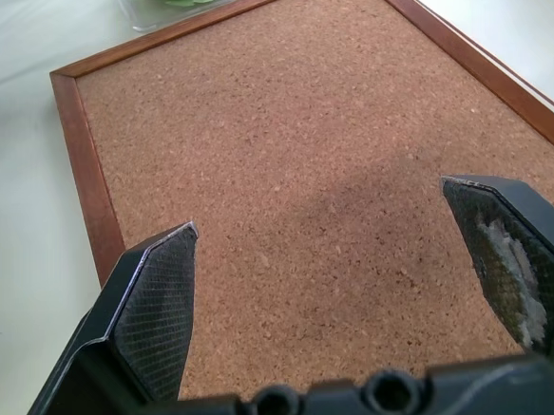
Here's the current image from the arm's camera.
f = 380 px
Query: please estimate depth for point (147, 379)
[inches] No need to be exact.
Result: 3
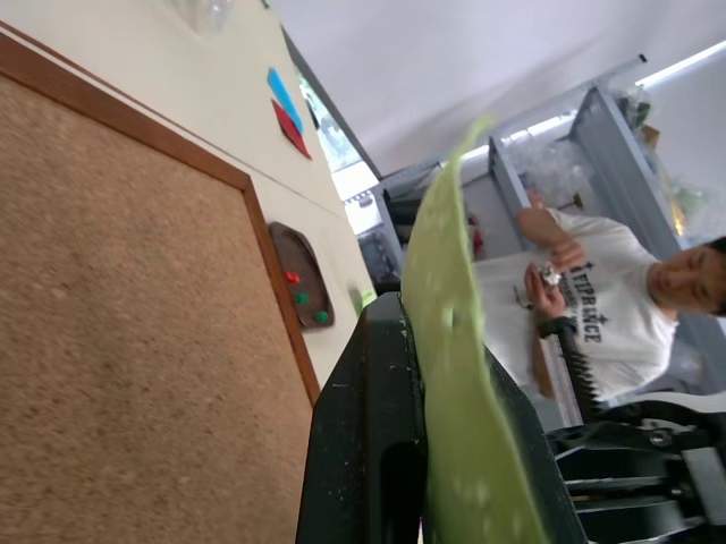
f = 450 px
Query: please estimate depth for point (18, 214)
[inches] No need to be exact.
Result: 5
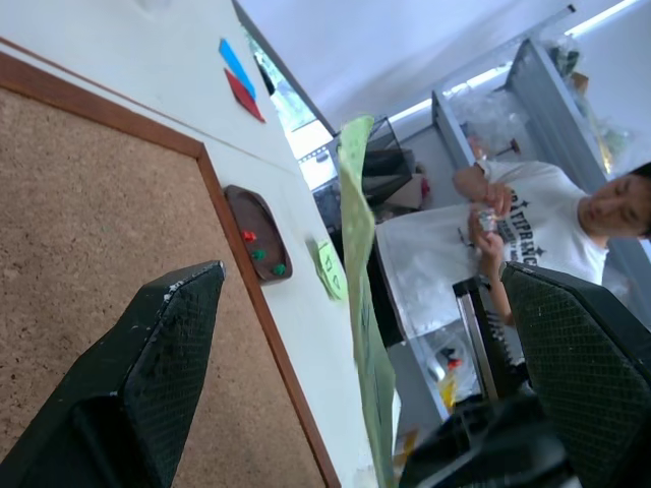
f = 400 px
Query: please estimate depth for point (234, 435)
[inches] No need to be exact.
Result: 8
